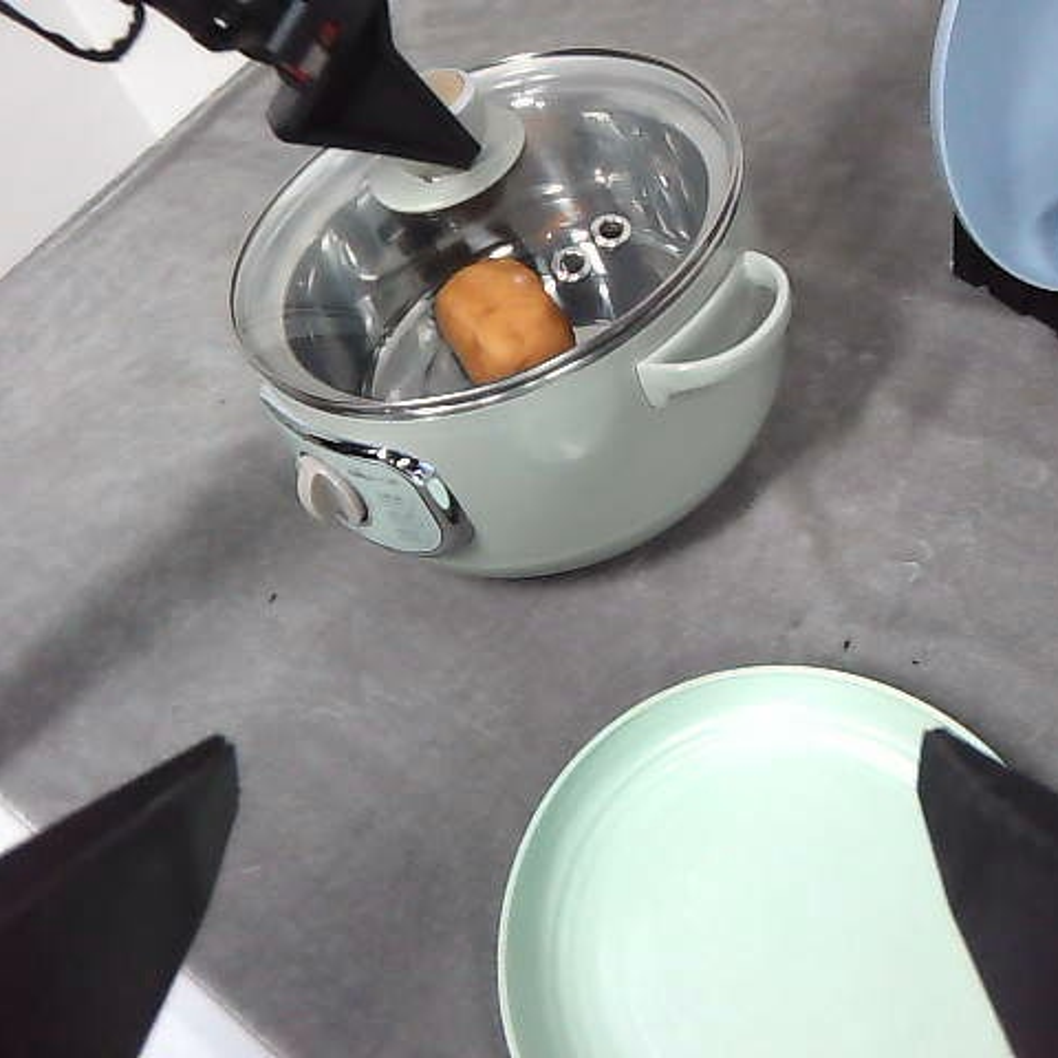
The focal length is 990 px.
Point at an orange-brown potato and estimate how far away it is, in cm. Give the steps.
Location: (499, 318)
Edge pixels: (448, 342), (545, 293)
Span in pixels = sqrt((545 - 448)**2 + (342 - 293)**2) = 109 px
Physical span ~ 5.4 cm
Distance = focal length * physical span / span in pixels = 990 * 5.4 / 109 = 49.0 cm
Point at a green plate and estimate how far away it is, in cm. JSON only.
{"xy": [724, 891], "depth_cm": 37.2}
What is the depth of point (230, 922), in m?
0.43
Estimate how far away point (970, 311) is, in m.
0.51
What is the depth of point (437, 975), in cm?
39.1
